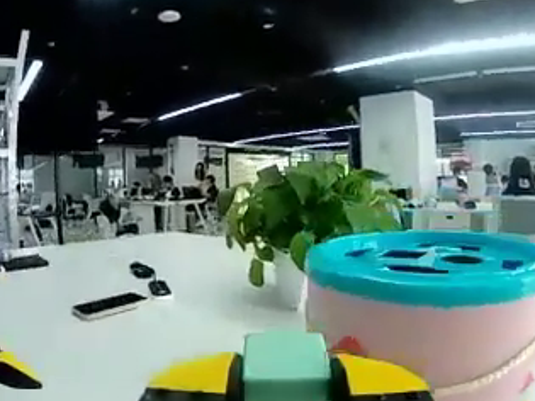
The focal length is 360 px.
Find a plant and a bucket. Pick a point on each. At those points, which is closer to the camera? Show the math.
Plant: pixel (318, 201), depth ≈ 63.2 cm
Bucket: pixel (454, 306), depth ≈ 16.2 cm
Compare the depths: 16.2 < 63.2
Closer: bucket
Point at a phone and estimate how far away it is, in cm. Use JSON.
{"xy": [99, 308], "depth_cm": 63.9}
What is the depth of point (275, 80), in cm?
482.5
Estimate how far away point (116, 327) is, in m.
0.582
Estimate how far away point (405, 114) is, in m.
4.770
